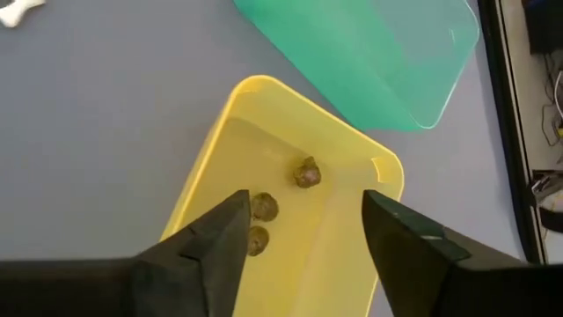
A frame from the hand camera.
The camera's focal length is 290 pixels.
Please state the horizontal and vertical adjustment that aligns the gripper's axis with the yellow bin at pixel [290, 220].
left 0.1 inches, down 2.6 inches
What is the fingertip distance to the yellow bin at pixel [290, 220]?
approx. 4.6 inches
